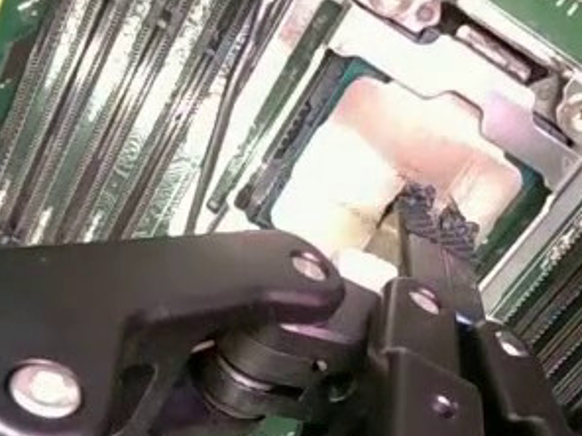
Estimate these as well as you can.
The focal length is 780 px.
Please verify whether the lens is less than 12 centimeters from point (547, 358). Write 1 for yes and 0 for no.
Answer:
0
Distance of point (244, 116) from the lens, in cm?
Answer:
It's roughly 16.5 centimeters from the lens.
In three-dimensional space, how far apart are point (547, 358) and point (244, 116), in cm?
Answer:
About 9.5 centimeters.
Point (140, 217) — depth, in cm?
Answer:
I'd say 17.7 centimeters.
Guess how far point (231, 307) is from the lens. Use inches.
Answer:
Roughly 3.9 inches.
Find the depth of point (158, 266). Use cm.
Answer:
I'd say 9.6 centimeters.
